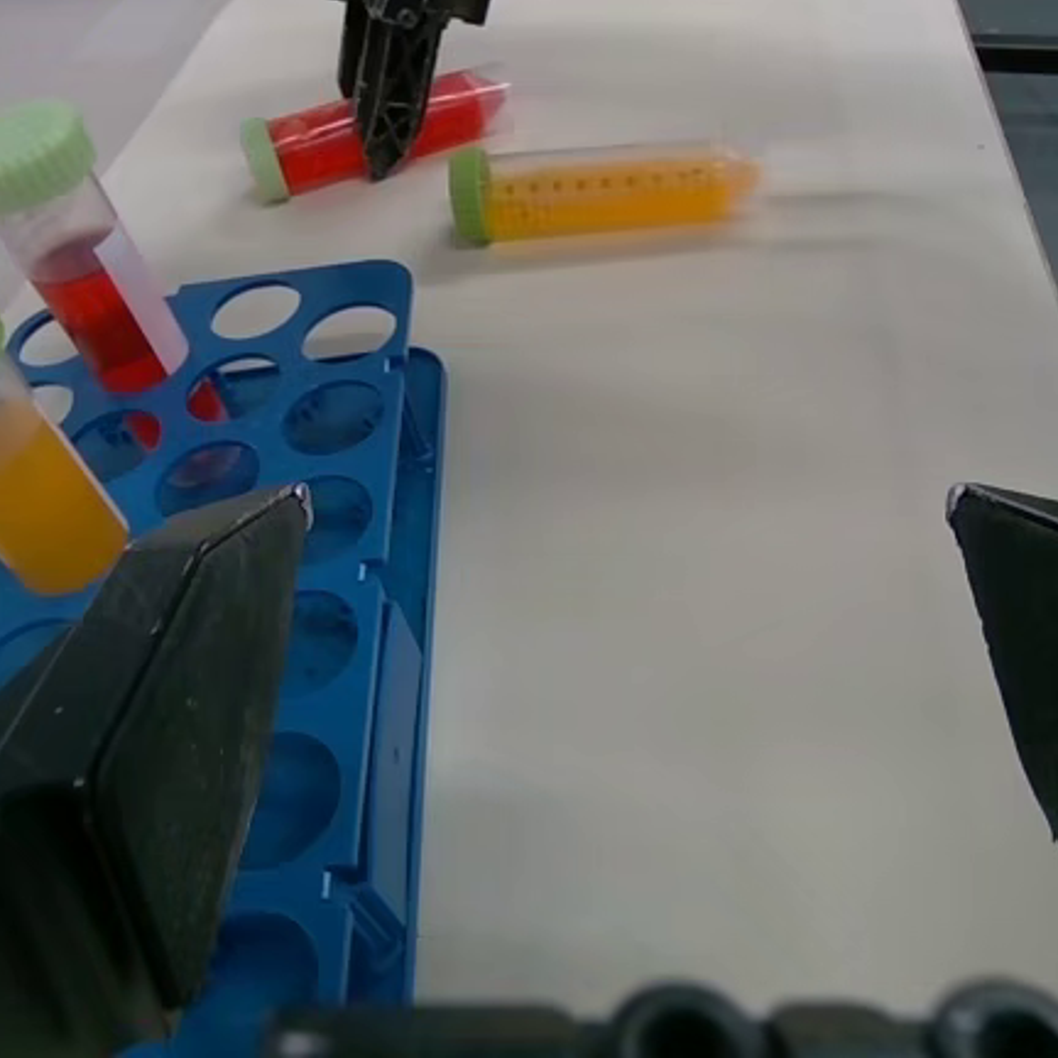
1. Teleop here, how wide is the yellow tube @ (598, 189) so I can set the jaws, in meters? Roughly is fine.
about 0.03 meters
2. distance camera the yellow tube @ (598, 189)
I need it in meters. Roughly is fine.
about 0.36 meters
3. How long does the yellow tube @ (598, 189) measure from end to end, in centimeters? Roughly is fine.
about 11 centimeters
